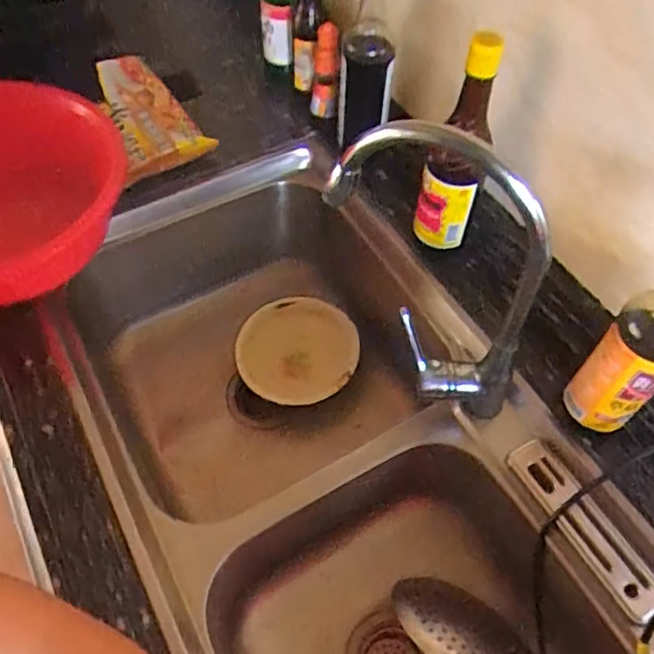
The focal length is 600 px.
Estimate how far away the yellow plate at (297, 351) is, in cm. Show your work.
Edge pixels: (233, 349), (360, 349)
Physical span ≈ 17.8 cm
Span in the image = 360 − 233 = 127 px
Depth = focal length × physical span ÷ span in the image = 600 × 17.8 ÷ 127 = 84.1 cm
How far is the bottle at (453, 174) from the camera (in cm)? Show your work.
Edge pixels: (490, 31), (432, 248)
Physical span ≈ 23.2 cm
Span in the image = √((490 − 432)² + (248 − 31)²) = 225 px
Depth = focal length × physical span ÷ span in the image = 600 × 23.2 ÷ 225 = 61.9 cm
